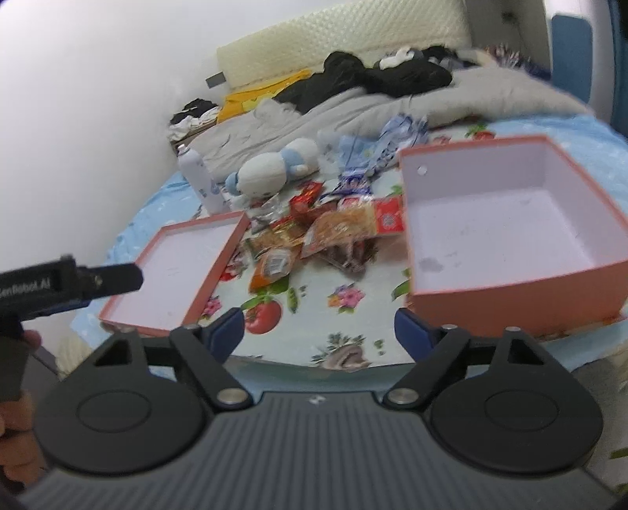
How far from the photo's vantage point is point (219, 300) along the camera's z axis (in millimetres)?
523

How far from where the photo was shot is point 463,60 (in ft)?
3.99

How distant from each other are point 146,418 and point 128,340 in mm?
39

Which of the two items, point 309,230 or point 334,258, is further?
point 309,230

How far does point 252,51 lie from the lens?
1.75 meters

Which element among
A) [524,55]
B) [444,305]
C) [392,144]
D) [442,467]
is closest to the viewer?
[442,467]

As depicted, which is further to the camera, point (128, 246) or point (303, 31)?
point (303, 31)

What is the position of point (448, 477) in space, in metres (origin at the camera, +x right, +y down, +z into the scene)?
(0.021, 0.038, 0.032)

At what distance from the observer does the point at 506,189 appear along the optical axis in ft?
1.63

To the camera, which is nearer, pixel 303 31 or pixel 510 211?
pixel 510 211

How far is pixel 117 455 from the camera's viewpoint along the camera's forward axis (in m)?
0.03

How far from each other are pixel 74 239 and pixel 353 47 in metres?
2.11

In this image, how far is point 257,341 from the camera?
0.42m

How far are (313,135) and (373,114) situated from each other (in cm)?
19.0

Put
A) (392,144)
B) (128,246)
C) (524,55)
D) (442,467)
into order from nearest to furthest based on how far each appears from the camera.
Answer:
(442,467) → (392,144) → (128,246) → (524,55)

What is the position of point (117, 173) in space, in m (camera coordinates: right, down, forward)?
(-1.243, -0.430, 1.445)

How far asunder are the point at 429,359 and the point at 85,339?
2.763 feet

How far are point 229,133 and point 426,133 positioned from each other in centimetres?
96.3

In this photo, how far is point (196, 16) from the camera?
1604 mm

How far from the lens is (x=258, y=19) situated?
163.7 centimetres

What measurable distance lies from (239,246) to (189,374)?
1.936 feet

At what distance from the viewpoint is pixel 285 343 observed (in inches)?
16.09

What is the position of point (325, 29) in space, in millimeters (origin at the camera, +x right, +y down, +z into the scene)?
(44, -1480, 1615)
